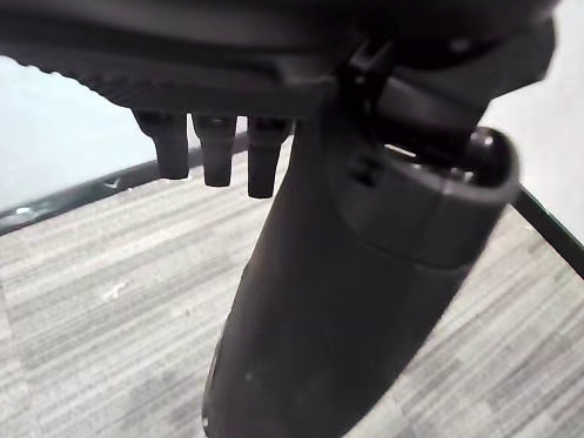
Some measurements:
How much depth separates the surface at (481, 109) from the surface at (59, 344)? 48.5 cm
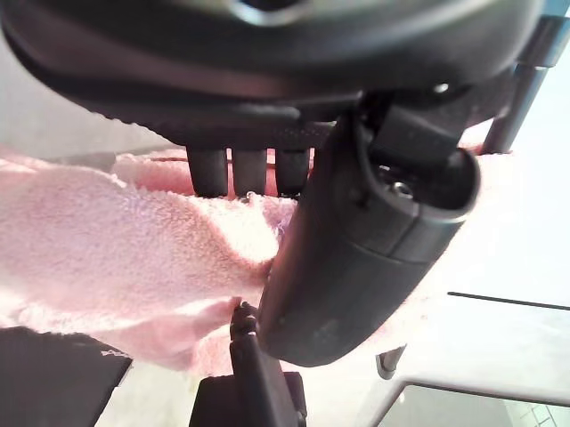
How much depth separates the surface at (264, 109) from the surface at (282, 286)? 2.4 cm
